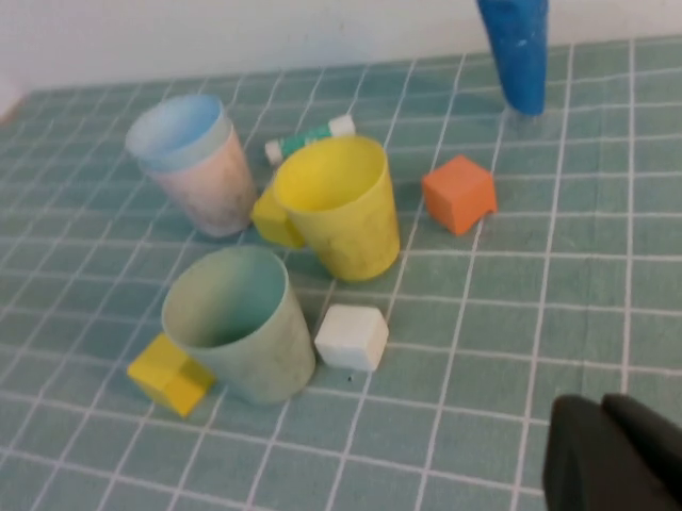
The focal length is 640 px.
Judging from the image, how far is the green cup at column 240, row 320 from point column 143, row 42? 17.7 inches
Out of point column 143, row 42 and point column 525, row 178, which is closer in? point column 525, row 178
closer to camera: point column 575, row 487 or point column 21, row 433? point column 575, row 487
